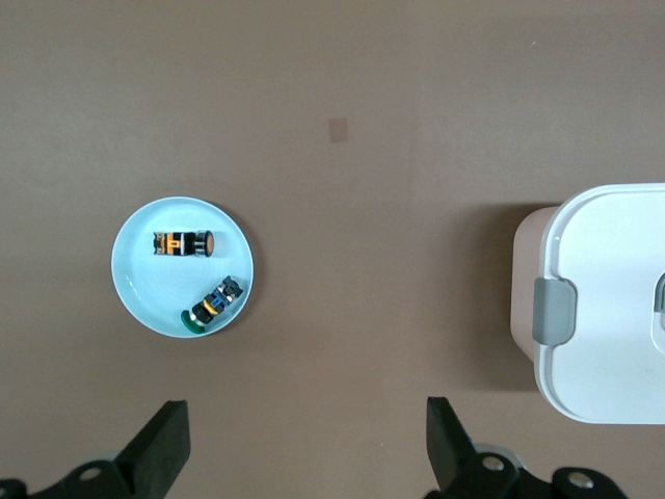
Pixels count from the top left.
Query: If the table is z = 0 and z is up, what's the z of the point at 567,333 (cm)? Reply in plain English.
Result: Its height is 15.3 cm.
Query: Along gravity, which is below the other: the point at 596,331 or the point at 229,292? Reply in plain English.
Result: The point at 229,292 is lower.
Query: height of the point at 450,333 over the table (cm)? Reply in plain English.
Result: Its height is 0.0 cm.
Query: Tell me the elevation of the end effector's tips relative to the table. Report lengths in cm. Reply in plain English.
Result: The drop is 37.5 cm.
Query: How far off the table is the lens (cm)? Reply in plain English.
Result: The camera is at 53.0 cm.
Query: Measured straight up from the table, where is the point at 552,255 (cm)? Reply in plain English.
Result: Its height is 14.8 cm.
